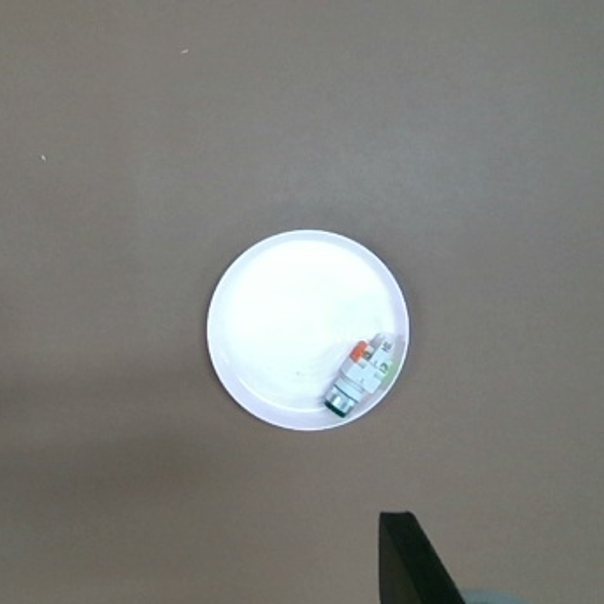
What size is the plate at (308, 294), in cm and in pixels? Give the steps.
True size ≈ 18.4 cm
Edges: (208, 330), (408, 330)
Size in pixels = 408 − 208 = 200 px
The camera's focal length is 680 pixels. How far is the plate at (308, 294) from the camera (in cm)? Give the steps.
Depth = focal length × true size / size in pixels = 680 × 18.4 / 200 = 62.6 cm
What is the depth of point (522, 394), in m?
0.633
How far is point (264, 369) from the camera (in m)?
0.640
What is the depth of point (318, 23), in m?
0.633
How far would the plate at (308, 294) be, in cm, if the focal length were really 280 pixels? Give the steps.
Depth = focal length × true size / size in pixels = 280 × 18.4 / 200 = 25.8 cm
